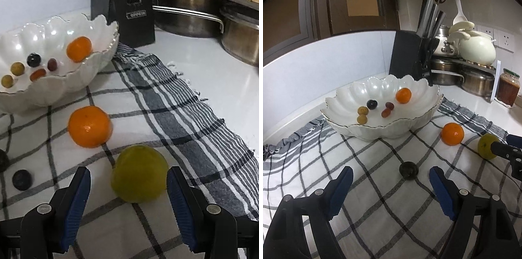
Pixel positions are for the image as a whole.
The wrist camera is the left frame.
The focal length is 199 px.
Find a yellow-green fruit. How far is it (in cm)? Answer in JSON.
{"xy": [140, 173], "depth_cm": 14.0}
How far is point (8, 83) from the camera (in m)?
0.29
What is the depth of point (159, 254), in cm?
12.6
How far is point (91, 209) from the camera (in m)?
0.16
